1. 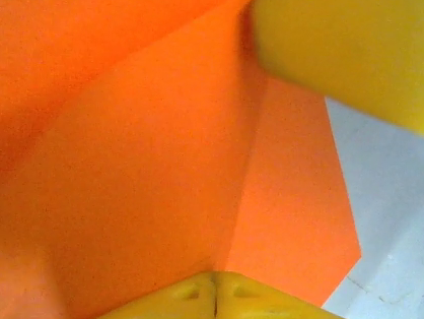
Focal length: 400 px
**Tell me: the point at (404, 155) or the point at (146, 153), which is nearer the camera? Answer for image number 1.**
the point at (146, 153)

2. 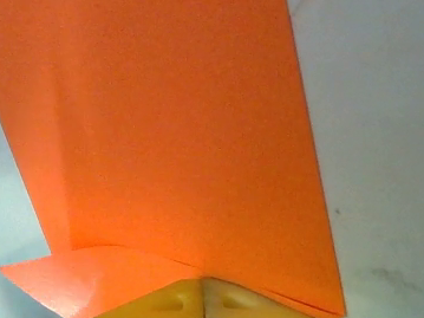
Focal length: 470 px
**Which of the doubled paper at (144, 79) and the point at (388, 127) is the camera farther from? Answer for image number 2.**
the doubled paper at (144, 79)

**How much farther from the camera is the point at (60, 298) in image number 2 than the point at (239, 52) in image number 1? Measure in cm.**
5.3 centimetres

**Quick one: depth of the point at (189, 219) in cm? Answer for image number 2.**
9.0 centimetres

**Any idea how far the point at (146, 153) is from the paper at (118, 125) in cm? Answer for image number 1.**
0.8 centimetres

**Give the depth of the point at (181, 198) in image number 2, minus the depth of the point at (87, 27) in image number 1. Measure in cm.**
2.3 centimetres

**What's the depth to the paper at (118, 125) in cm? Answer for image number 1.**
7.4 centimetres

